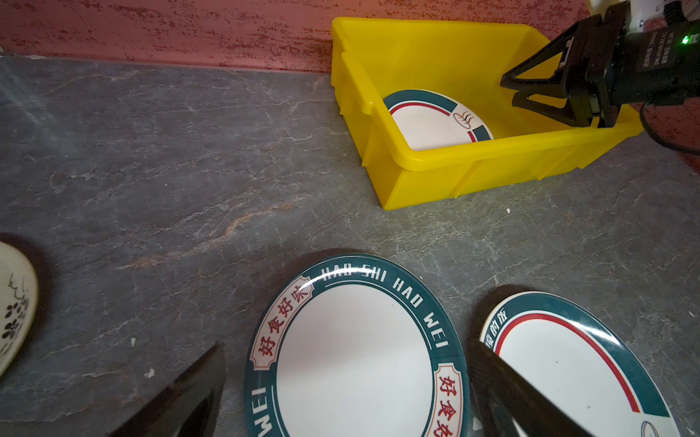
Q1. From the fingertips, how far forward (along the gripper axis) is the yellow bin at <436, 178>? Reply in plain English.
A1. The remaining forward travel before the fingers are even with the yellow bin at <436, 178> is 187 millimetres.

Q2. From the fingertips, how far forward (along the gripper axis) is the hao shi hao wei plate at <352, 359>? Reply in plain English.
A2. The remaining forward travel before the fingers are even with the hao shi hao wei plate at <352, 359> is 75 millimetres.

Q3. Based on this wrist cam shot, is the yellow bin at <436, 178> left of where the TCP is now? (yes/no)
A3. no

